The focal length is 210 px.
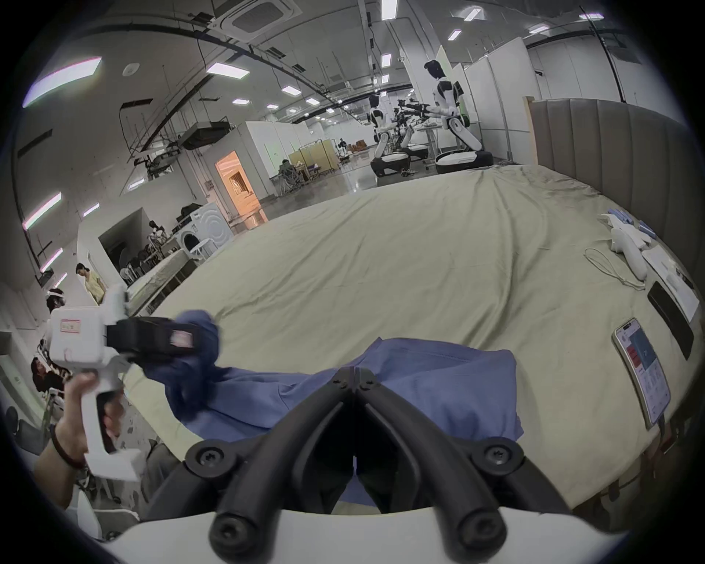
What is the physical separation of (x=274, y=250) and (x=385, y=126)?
11.692 ft

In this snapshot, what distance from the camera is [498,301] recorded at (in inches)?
9.39

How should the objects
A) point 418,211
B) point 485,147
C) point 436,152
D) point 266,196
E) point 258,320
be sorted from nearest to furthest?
point 258,320, point 418,211, point 485,147, point 436,152, point 266,196

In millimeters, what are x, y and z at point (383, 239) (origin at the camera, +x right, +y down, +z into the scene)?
(74, -102, 483)

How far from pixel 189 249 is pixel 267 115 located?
7.480m

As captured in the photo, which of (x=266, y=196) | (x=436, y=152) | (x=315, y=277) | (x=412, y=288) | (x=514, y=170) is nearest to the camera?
(x=412, y=288)

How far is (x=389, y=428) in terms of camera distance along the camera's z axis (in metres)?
0.064

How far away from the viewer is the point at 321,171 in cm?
712.5

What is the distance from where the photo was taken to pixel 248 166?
614.7 cm

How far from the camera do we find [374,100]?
280.6cm

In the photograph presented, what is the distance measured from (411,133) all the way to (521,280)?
17.093 feet

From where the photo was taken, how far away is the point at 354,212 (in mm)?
729

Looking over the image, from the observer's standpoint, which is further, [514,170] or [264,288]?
[514,170]

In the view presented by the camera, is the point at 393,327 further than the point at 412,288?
No

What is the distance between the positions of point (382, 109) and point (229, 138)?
5.897 meters

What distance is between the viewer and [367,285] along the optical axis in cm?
36.1

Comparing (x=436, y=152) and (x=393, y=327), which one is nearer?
(x=393, y=327)

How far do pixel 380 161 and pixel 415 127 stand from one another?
5.144 ft

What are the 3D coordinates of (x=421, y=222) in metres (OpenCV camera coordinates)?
(0.174, -0.151, 0.496)

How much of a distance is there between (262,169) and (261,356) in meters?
7.774

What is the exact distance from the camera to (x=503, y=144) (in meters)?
2.241

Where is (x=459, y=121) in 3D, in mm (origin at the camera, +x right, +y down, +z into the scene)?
(1226, -1844, 1717)

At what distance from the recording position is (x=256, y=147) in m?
5.718
